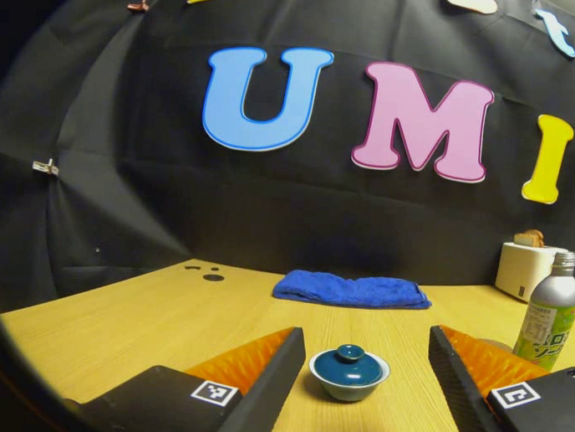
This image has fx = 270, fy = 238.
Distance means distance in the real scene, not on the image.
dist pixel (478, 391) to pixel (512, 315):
57.7 cm
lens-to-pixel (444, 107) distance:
60.9 cm
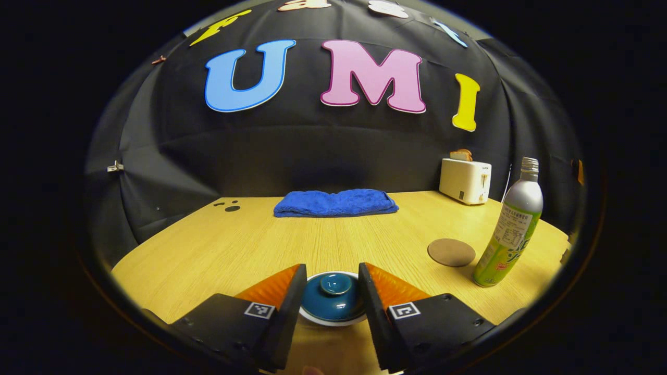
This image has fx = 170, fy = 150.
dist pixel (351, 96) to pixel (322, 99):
9.9 cm
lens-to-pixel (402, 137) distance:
56.2 cm
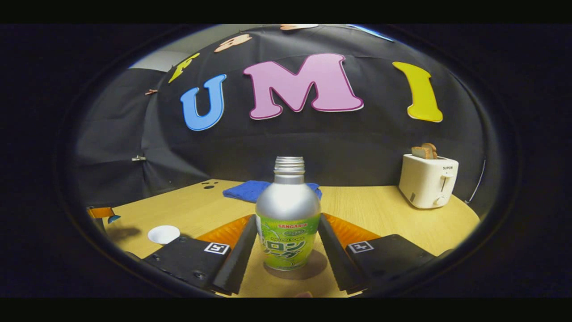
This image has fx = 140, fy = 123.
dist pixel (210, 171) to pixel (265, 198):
64.3 cm
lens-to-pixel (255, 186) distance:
45.1 cm
